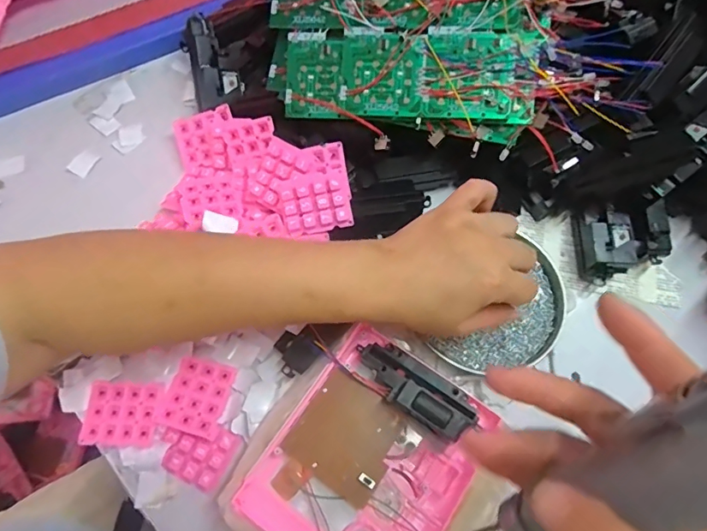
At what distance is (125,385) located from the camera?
40.1 centimetres

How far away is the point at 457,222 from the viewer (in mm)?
337

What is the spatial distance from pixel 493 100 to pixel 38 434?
1.100 m

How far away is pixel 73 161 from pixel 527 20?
44.0 centimetres

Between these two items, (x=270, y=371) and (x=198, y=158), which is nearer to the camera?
(x=270, y=371)

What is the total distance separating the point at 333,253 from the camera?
12.53 inches

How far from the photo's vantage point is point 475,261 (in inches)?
12.66

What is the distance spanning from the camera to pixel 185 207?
16.82 inches

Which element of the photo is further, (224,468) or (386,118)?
(386,118)

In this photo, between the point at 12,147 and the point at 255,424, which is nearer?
the point at 255,424

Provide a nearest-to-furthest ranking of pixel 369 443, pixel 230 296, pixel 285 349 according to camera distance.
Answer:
pixel 230 296, pixel 369 443, pixel 285 349

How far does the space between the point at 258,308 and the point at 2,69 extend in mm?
424

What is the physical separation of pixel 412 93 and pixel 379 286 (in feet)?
0.634

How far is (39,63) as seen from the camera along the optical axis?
0.492 metres

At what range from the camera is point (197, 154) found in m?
0.471

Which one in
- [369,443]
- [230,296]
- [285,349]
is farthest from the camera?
[285,349]

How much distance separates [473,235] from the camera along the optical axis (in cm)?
33.0

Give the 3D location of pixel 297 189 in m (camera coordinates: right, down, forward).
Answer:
(-0.048, -0.065, 0.413)

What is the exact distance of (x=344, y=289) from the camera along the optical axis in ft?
1.015

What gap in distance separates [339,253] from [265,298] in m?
0.057

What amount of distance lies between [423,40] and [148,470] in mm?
418

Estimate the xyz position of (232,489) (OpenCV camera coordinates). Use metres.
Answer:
(-0.087, 0.161, 0.345)

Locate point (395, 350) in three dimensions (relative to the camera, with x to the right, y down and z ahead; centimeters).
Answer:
(3.3, 6.6, 37.3)
